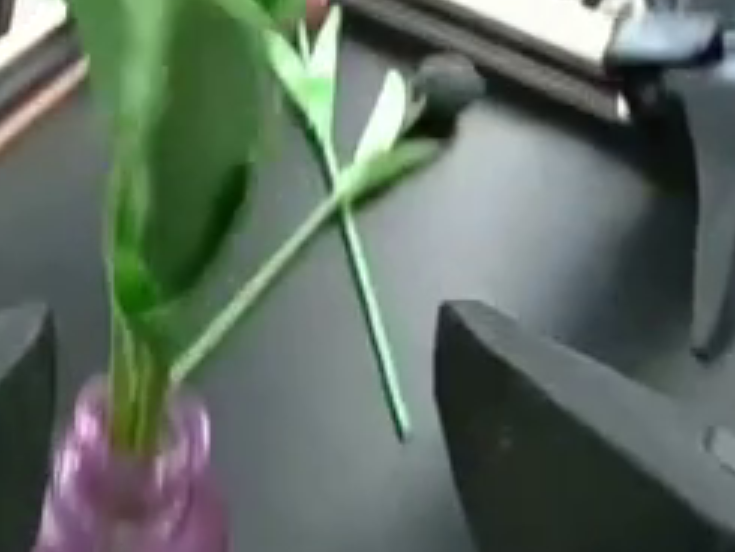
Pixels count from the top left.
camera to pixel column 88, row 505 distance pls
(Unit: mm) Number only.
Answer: 205
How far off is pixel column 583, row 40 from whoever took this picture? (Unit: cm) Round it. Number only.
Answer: 69
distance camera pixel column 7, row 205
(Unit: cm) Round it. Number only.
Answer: 42
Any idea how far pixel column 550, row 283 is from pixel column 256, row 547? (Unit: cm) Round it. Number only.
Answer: 23
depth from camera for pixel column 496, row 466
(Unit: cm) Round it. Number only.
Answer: 10
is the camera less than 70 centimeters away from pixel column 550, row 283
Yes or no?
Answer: Yes
